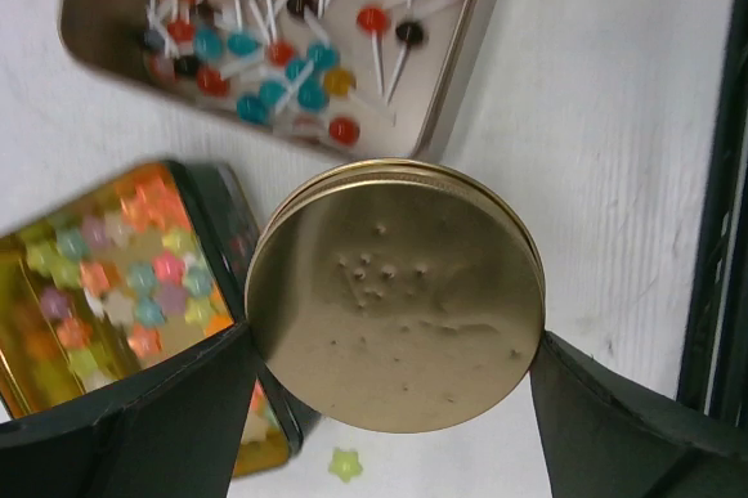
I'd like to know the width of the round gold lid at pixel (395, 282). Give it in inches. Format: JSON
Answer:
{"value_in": 3.1}
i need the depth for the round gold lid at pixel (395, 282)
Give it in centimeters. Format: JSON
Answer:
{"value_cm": 13.2}
